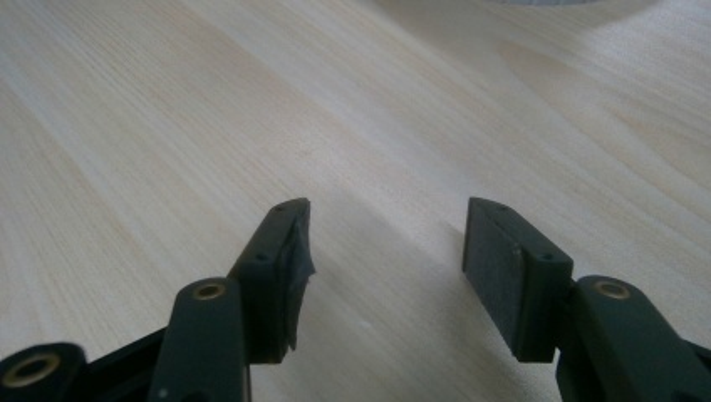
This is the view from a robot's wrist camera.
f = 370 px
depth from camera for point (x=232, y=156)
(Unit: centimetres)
It's roughly 13.6 centimetres from the lens.
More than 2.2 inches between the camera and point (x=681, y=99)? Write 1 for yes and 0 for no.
1
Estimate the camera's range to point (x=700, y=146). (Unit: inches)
I'd say 4.7 inches.
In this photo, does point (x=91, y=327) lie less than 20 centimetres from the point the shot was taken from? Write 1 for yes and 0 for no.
1
